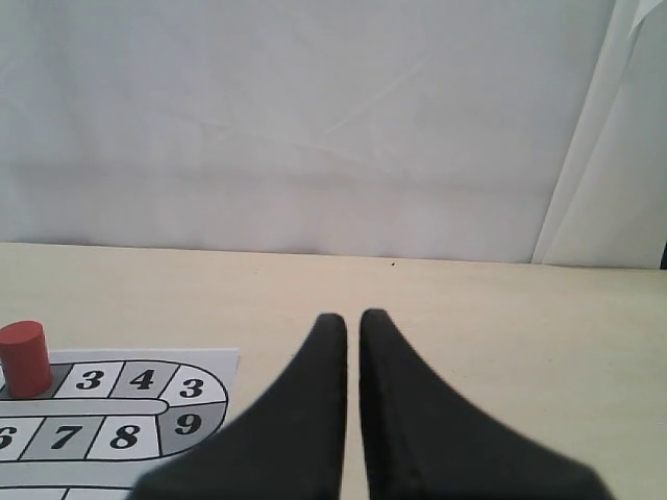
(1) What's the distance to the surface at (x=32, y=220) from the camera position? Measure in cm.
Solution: Roughly 71.4 cm from the viewpoint.
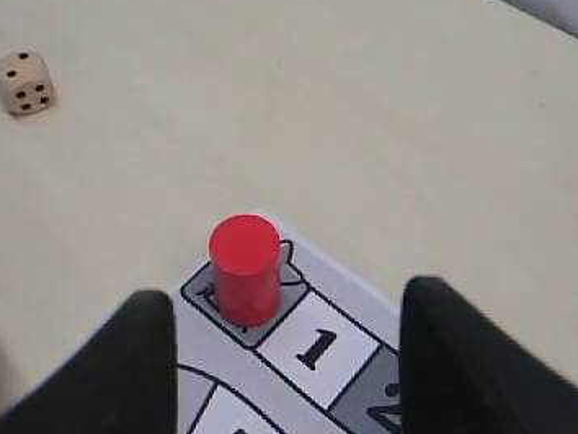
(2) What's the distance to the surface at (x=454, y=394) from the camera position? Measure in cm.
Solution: Roughly 9.4 cm from the viewpoint.
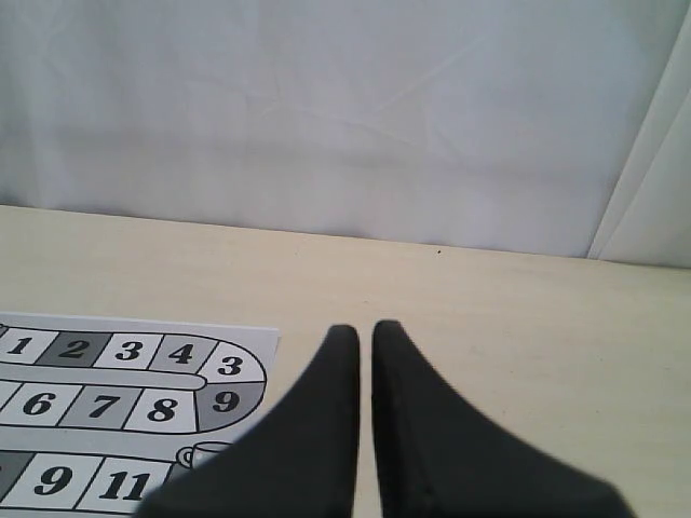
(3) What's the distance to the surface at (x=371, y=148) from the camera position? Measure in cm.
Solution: Roughly 67.7 cm from the viewpoint.
